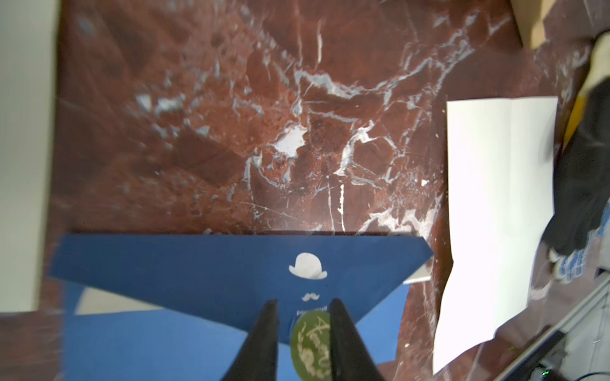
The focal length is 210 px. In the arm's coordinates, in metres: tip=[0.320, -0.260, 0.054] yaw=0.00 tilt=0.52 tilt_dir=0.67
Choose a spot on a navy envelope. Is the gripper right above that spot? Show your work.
Navy envelope: at (233, 261)
Spot straight below the gripper: (290, 289)
Gap right in the picture ≈ -0.026 m
Gap up in the picture ≈ 0.014 m
Picture right, in the arm's axes = (cos(yaw), sin(yaw)) = (cos(0.00), sin(0.00)) = (1.000, 0.000)
Picture up, in the arm's axes = (-sin(yaw), cos(yaw)) = (0.000, 1.000)
Move = gap right × picture right + gap up × picture up = -0.026 × (1.000, 0.000) + 0.014 × (0.000, 1.000) = (-0.026, 0.014) m
New position = tip + move = (0.320, -0.260) + (-0.026, 0.014) = (0.294, -0.246) m
Length of the move = √((-0.026)² + 0.014²) = 0.030 m
Lined up (within 0.02 m)? 0.030 ≥ 0.02, so no
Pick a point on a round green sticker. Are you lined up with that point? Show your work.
Round green sticker: at (310, 339)
Spot straight below the gripper: (290, 289)
Gap right in the picture ≈ 0.000 m
Gap up in the picture ≈ -0.010 m
Picture right, in the arm's axes = (cos(yaw), sin(yaw)) = (cos(0.00), sin(0.00)) = (1.000, 0.000)
Picture up, in the arm's axes = (-sin(yaw), cos(yaw)) = (0.000, 1.000)
Move = gap right × picture right + gap up × picture up = 0.000 × (1.000, 0.000) + (-0.010) × (0.000, 1.000) = (0.000, -0.010) m
New position = tip + move = (0.320, -0.260) + (0.000, -0.010) = (0.320, -0.270) m
Length of the move = √(0.000² + (-0.010)²) = 0.010 m
Lined up (within 0.02 m)? 0.010 < 0.02, so yes
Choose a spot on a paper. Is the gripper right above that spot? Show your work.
Paper: at (498, 131)
Spot straight below the gripper: (290, 289)
Gap right in the picture ≈ 0.217 m
Gap up in the picture ≈ 0.082 m
Picture right, in the arm's axes = (cos(yaw), sin(yaw)) = (cos(0.00), sin(0.00)) = (1.000, 0.000)
Picture up, in the arm's axes = (-sin(yaw), cos(yaw)) = (0.000, 1.000)
Move = gap right × picture right + gap up × picture up = 0.217 × (1.000, 0.000) + 0.082 × (0.000, 1.000) = (0.217, 0.082) m
New position = tip + move = (0.320, -0.260) + (0.217, 0.082) = (0.537, -0.178) m
Length of the move = √(0.217² + 0.082²) = 0.232 m
Lined up (within 0.02 m)? 0.232 ≥ 0.02, so no
